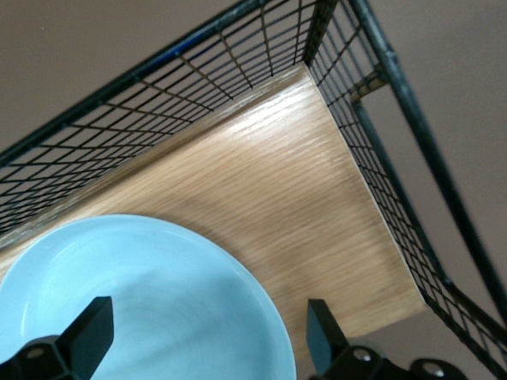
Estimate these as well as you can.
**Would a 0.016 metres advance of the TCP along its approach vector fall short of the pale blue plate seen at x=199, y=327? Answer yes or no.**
Yes.

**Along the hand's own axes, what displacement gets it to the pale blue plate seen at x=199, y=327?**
Left 0.010 metres, down 0.026 metres, forward 0.027 metres.

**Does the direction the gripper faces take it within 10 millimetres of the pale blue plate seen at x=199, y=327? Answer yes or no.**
No.

